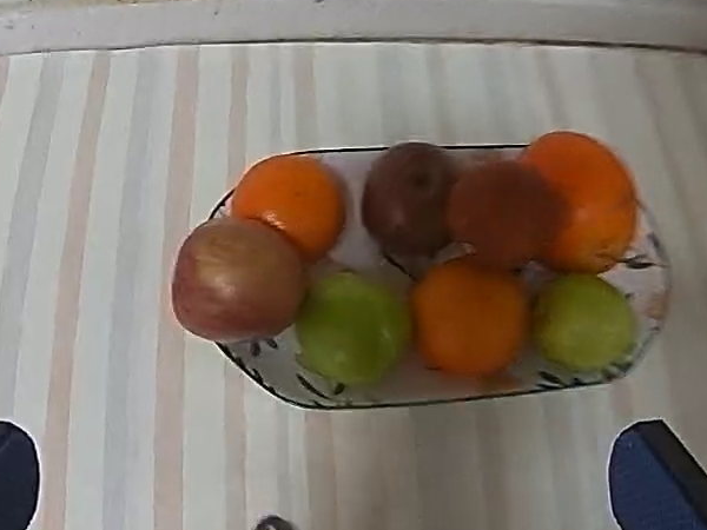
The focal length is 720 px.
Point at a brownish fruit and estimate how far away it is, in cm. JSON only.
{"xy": [239, 280], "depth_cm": 32.9}
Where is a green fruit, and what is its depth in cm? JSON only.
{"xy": [350, 329], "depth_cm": 35.2}
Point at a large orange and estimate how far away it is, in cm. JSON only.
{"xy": [593, 179], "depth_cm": 37.1}
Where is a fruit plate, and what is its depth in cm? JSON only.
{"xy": [271, 360], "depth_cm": 38.2}
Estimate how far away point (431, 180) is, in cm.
38.5
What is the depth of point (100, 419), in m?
0.378
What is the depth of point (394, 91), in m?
0.494
